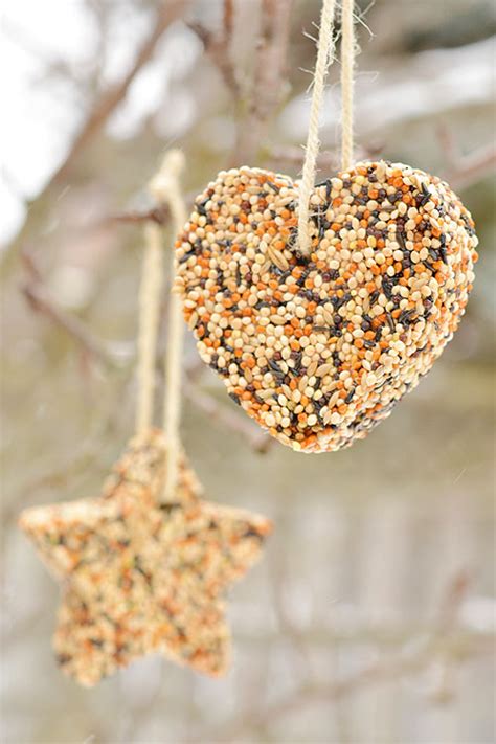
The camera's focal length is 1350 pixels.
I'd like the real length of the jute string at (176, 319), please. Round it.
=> about 4 inches
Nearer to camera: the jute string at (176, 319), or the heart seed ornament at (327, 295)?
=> the heart seed ornament
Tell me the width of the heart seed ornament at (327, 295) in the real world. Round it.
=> about 3 inches
